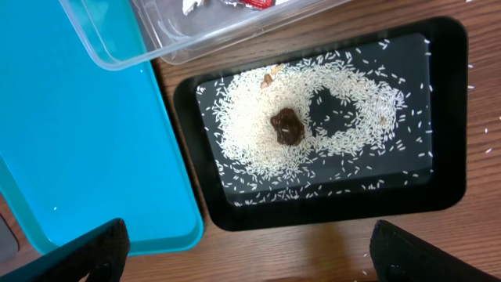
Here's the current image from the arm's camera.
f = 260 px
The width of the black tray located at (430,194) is 7.8 inches.
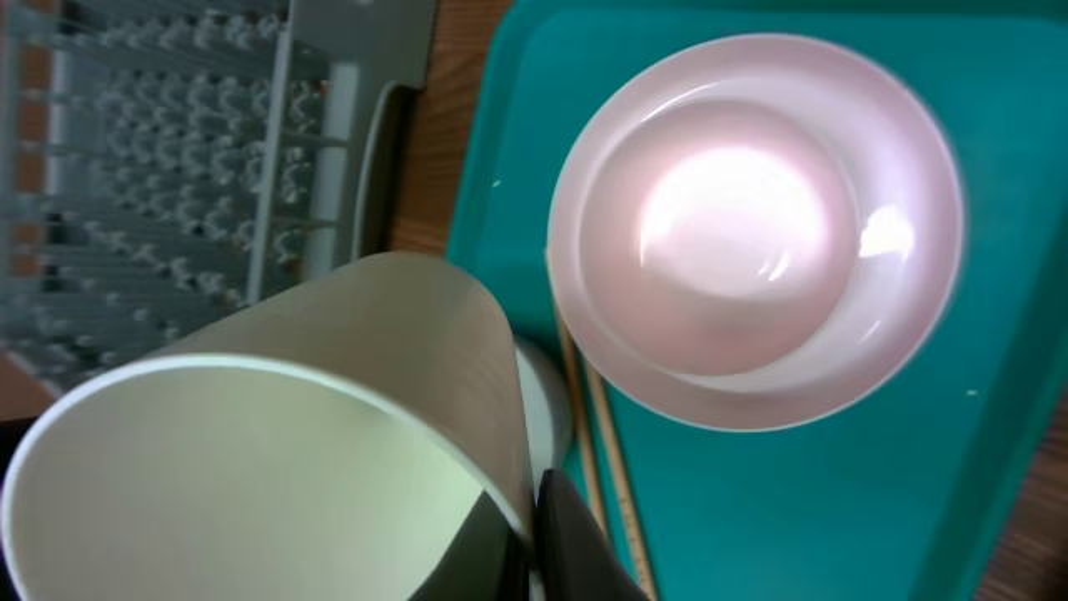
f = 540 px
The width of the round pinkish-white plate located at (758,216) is 7.2 inches.
